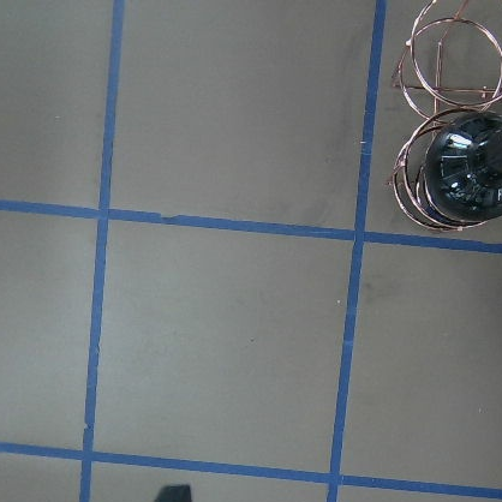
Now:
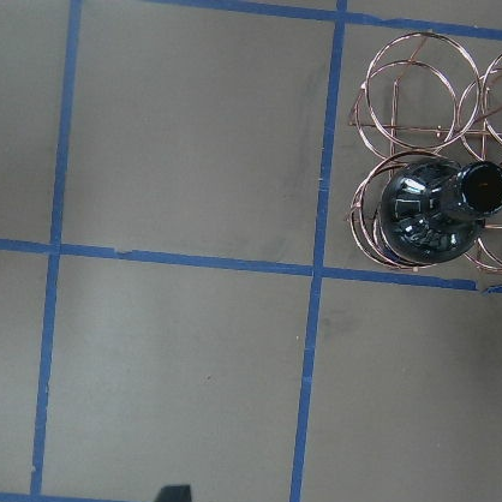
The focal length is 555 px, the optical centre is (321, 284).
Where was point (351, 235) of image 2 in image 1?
[393, 198]
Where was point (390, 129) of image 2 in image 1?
[435, 89]
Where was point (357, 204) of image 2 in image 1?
[401, 164]
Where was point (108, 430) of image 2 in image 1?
[156, 390]
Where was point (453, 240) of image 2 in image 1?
[500, 195]
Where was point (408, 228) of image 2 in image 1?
[454, 185]
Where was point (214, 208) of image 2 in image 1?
[256, 172]
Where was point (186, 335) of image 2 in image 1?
[230, 298]
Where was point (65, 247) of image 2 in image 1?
[113, 212]
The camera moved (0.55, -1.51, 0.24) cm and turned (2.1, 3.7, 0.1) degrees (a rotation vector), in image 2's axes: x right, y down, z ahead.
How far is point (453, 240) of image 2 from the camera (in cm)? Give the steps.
Match in image 1: (500, 195)
Lens distortion: small
With the camera's turn undone = (500, 195) rotated by (-2.1, -3.7, -0.1) degrees = (460, 217)
Shift in y = 217 - 240 = -23 px
Pixels from centre = 217 - 284 = -67 px
Depth = (focal length * move down - pixels from centre * move ahead) / shift = (555 * (-1.51) - (-67) * 0.24) / (-23) = (-838.05 - (-16.08)) / (-23) = -821.97 / (-23) = 35.7 cm
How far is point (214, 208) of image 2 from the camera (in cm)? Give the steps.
Match in image 1: (256, 172)
Lens distortion: small
With the camera's turn undone = (256, 172) rotated by (-2.1, -3.7, -0.1) degrees = (220, 192)
Shift in y = 192 - 208 = -16 px
Pixels from centre = 192 - 284 = -92 px
Depth = (focal length * move down - pixels from centre * move ahead) / shift = (555 * (-1.51) - (-92) * 0.24) / (-16) = (-838.05 - (-22.08)) / (-16) = -815.97 / (-16) = 51.0 cm
